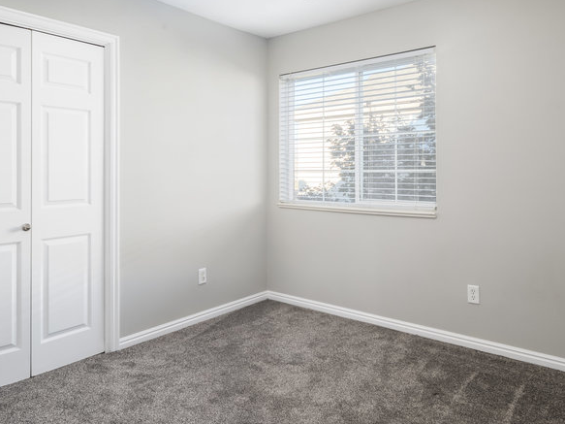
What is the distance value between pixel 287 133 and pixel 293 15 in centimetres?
111

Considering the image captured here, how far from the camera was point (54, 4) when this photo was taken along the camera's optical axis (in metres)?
2.79

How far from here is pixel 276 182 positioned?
14.2 feet

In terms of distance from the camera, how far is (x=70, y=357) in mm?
3093

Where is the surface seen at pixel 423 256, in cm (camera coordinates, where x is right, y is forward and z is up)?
(106, 337, -32)

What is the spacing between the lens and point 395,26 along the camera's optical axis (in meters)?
3.37

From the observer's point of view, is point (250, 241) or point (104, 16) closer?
point (104, 16)

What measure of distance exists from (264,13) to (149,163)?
4.98ft

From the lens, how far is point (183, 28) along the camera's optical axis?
353 centimetres

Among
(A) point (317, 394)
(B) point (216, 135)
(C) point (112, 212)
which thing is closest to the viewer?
(A) point (317, 394)

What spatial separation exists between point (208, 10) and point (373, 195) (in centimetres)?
201

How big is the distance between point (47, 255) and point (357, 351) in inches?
83.7

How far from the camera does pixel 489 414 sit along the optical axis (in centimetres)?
235

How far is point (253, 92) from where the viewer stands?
419cm

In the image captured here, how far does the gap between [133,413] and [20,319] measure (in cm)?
97

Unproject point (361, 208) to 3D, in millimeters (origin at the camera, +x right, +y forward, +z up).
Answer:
(669, 3729, 44)

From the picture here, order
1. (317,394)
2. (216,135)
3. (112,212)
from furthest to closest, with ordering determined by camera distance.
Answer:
(216,135)
(112,212)
(317,394)

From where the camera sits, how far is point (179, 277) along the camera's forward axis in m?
3.67

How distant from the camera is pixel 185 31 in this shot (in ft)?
11.6

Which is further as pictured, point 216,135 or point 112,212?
point 216,135

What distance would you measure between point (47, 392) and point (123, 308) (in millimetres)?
721

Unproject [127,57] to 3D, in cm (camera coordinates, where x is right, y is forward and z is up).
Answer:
(-110, 318, 111)

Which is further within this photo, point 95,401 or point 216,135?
point 216,135
